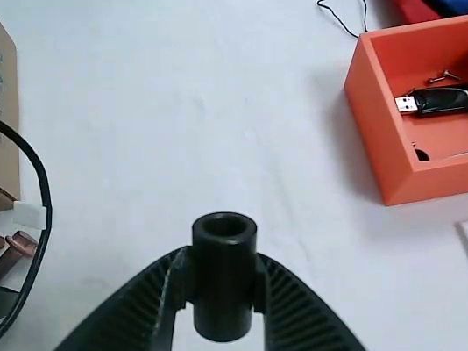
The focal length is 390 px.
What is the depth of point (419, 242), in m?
0.25
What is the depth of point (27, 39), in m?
0.33
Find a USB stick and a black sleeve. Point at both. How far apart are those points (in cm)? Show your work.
USB stick: pixel (438, 98), depth ~ 27.0 cm
Black sleeve: pixel (223, 283), depth ~ 12.7 cm
Gap in the image plane ~ 17.2 cm
Depth gap = 27.0 - 12.7 = 14.3 cm
Straight-line distance = sqrt(gap in the image plane**2 + depth gap**2) = sqrt(17.2**2 + 14.3**2) = 22.4 cm
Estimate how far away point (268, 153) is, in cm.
27.8
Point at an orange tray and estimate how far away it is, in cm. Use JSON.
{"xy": [438, 116], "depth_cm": 27.5}
